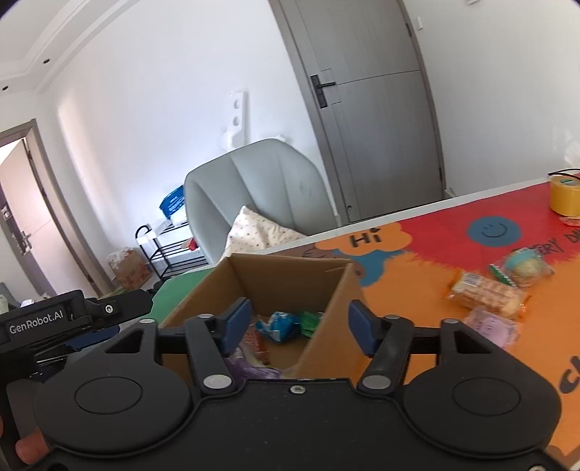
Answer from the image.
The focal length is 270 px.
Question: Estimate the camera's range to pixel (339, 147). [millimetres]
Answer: Roughly 1770 millimetres.

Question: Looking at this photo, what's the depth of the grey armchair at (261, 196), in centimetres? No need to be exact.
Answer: Roughly 92 centimetres.

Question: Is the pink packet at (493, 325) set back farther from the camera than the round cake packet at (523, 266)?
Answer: No.

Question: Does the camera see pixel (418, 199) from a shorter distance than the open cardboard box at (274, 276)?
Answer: No.

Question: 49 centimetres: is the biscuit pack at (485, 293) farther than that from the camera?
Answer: No.

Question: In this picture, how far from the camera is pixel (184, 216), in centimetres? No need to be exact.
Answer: Roughly 194 centimetres.

